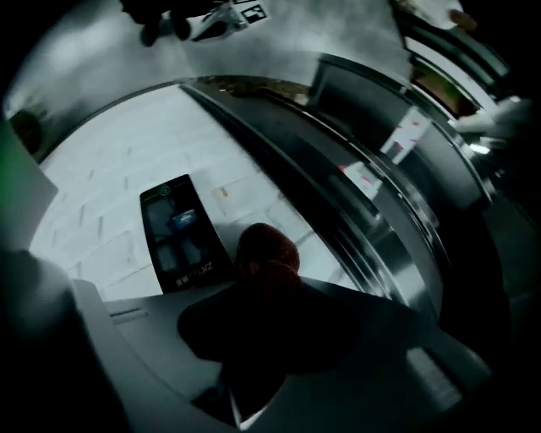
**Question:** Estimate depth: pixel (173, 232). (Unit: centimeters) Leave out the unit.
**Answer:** 11.0

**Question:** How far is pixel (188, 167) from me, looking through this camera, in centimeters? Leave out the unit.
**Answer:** 19.1

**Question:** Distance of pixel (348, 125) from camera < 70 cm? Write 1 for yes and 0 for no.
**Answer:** 0

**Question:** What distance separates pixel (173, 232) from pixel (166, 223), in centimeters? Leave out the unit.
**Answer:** 1.4

